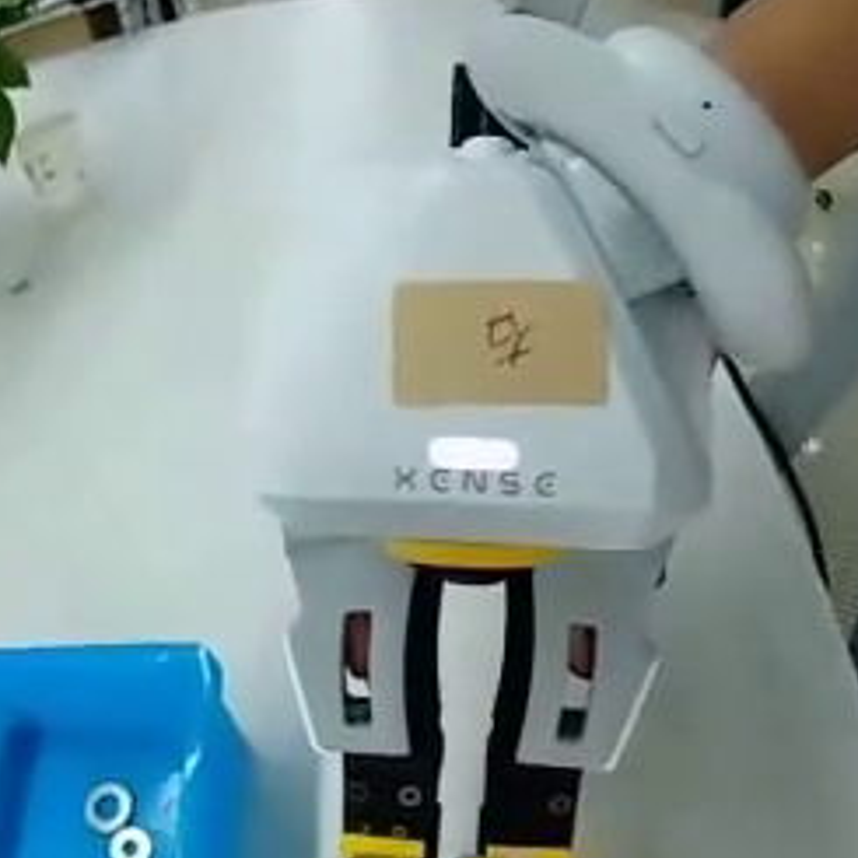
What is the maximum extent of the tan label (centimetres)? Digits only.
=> 2.5
